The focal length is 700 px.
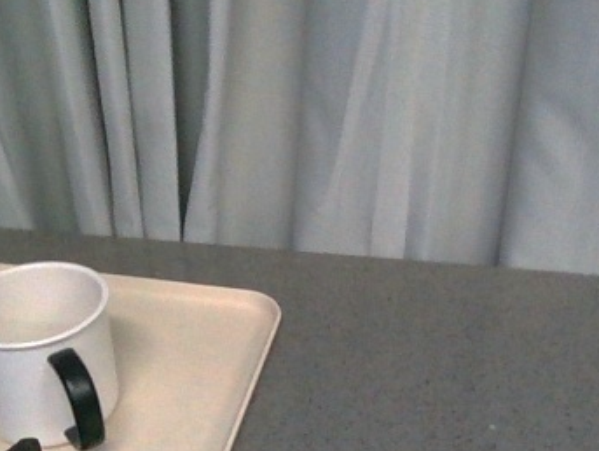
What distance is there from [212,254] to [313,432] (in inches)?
10.52

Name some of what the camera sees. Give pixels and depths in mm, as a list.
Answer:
- plate (191, 387): 478 mm

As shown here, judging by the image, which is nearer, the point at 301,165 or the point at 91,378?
the point at 91,378

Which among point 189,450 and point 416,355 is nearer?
point 189,450

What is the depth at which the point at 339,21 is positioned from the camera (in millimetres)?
547

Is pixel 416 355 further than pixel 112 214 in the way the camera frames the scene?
No

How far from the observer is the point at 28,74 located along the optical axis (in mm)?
648

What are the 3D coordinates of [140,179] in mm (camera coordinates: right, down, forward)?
(-150, -43, 660)

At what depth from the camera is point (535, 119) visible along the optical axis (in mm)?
561

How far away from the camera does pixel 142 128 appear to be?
63.0 centimetres

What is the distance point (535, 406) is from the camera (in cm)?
46.5

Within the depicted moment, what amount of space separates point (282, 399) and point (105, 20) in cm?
33.9

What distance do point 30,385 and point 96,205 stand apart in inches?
12.26

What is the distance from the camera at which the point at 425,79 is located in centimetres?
56.5

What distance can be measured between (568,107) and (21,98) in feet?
1.58

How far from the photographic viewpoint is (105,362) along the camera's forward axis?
1.394 ft

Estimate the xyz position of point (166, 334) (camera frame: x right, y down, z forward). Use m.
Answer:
(-0.104, 0.086, 0.538)

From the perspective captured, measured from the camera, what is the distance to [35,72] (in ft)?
2.11
